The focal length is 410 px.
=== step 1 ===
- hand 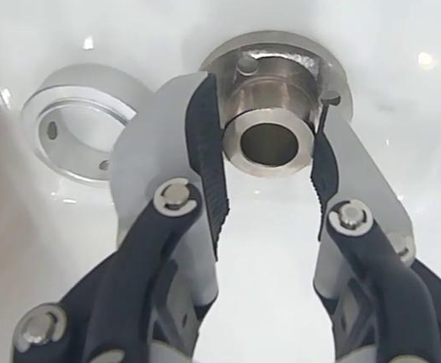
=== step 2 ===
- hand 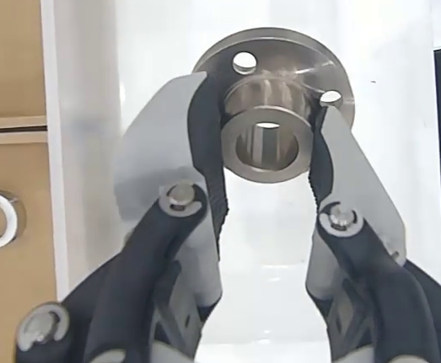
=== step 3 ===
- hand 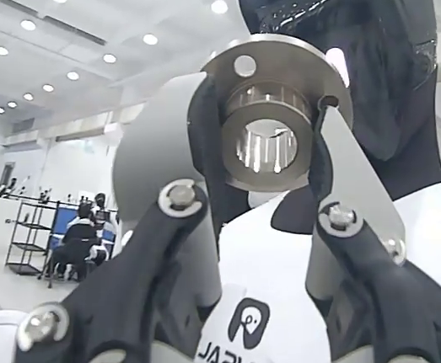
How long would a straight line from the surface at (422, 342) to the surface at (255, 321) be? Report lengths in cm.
23.0 cm.
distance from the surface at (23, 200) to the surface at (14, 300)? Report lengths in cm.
222.6 cm.
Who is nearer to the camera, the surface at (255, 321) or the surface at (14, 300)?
The surface at (255, 321).
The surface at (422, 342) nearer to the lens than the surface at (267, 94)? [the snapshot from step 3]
Yep.
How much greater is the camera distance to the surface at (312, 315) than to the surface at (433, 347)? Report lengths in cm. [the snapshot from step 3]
19.9 cm.
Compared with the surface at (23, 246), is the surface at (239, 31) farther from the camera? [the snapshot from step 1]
Nope.
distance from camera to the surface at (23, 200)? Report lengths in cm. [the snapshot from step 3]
629.1 cm.
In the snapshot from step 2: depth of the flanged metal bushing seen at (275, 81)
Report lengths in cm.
12.0 cm.
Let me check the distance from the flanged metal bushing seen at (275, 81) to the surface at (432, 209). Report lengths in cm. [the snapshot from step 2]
27.9 cm.
